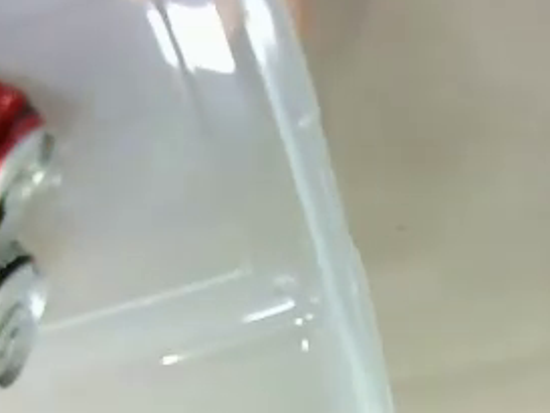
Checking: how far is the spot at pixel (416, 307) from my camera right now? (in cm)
36.5
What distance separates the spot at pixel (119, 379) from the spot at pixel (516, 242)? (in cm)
22.0
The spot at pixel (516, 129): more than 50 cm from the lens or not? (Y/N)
N
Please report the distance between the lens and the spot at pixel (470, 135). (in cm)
33.5
